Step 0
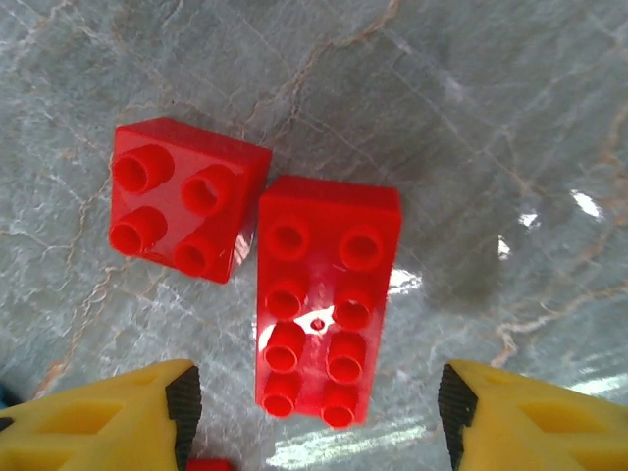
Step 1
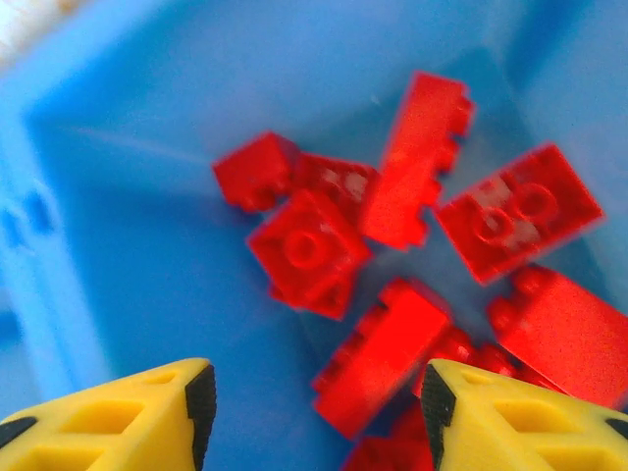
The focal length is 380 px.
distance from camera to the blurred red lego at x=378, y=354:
14 cm
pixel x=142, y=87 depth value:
11 cm
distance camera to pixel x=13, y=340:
20 cm
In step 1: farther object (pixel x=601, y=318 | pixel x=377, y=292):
pixel x=377, y=292
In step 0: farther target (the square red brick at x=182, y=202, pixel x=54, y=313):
pixel x=54, y=313
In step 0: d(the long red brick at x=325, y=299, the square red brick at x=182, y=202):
4 cm
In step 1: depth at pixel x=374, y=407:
14 cm
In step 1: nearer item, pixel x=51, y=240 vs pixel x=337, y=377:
pixel x=51, y=240
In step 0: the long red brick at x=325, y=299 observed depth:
9 cm
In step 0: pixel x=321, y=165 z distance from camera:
10 cm
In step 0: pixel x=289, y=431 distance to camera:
14 cm
